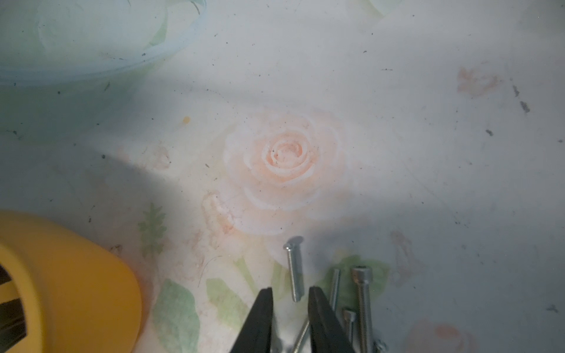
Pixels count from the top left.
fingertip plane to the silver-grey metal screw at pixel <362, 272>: 0.025 meters
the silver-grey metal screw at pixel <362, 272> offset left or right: 0.047 meters right
